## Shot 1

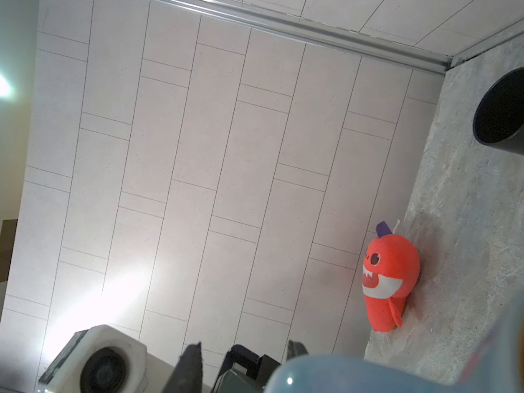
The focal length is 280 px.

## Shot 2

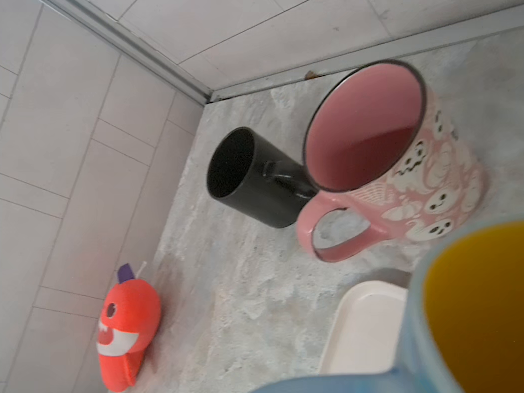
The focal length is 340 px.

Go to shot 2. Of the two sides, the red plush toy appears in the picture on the left.
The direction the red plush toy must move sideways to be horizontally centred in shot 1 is left.
